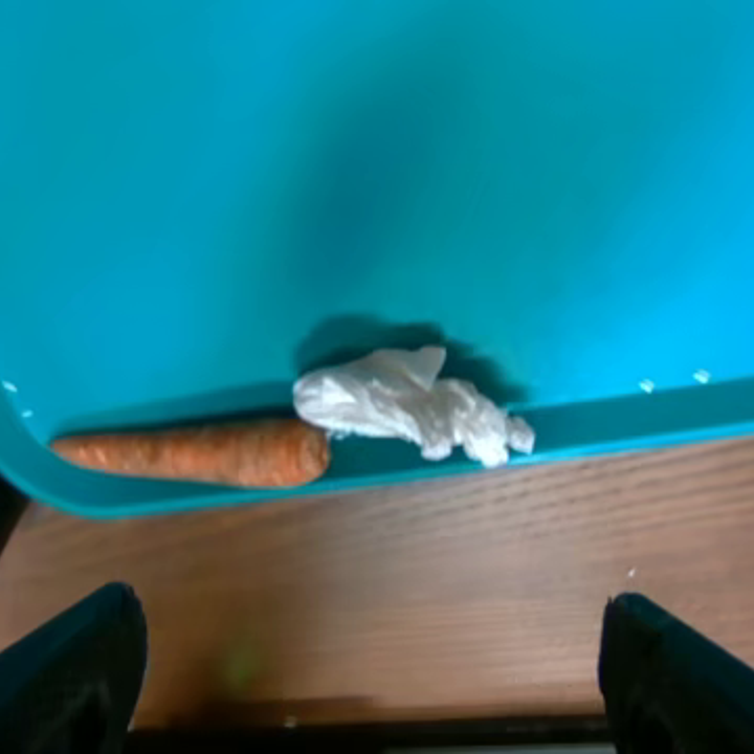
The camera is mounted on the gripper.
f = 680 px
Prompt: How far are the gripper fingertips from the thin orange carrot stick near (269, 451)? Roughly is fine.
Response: ~169 mm

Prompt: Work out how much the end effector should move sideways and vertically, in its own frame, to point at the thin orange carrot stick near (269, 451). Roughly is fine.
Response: 40 mm to the left; 67 mm down

